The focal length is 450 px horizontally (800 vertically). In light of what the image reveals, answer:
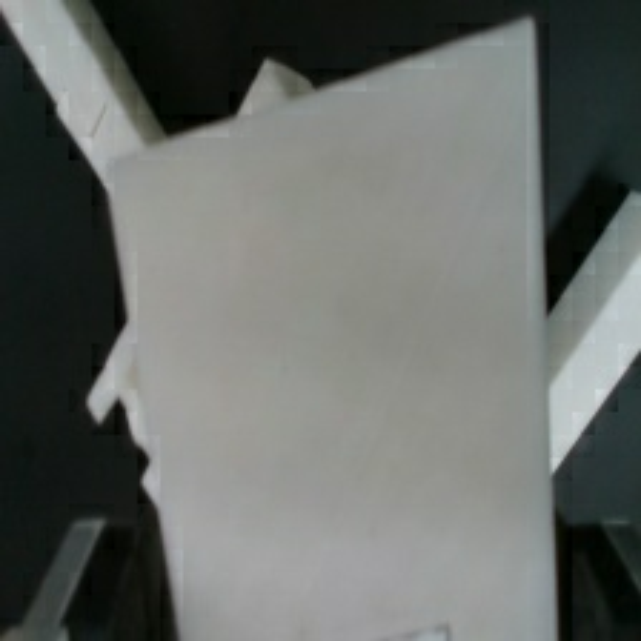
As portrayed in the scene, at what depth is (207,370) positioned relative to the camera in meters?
0.09

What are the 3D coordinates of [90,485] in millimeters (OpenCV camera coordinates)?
(-130, 53, 250)

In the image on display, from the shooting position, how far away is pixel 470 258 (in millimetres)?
81

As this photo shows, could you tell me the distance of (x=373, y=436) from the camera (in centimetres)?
8.5

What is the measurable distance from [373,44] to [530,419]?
0.16 meters

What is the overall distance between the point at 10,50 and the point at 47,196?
1.64 inches

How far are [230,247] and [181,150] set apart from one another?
0.51 inches

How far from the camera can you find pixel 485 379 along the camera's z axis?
0.08 m

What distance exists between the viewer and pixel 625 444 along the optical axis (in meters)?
0.24

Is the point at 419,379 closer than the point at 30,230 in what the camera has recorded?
Yes

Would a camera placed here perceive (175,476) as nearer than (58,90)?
Yes

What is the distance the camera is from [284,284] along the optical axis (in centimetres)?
8.3

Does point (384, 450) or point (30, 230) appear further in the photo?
point (30, 230)

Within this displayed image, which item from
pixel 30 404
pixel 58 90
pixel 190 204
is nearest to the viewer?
pixel 190 204

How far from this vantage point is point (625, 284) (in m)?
0.20

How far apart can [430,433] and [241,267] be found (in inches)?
1.54

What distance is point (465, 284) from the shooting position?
0.08 metres

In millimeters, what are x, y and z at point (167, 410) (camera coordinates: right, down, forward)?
(-30, 10, 87)

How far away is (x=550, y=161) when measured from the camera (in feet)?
0.72

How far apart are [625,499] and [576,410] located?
2.55 inches

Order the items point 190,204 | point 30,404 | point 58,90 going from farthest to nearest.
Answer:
point 30,404 → point 58,90 → point 190,204

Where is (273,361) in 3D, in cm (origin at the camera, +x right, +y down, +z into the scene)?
(-1.0, 0.5, 8.5)

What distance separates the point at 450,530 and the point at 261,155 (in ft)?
0.17
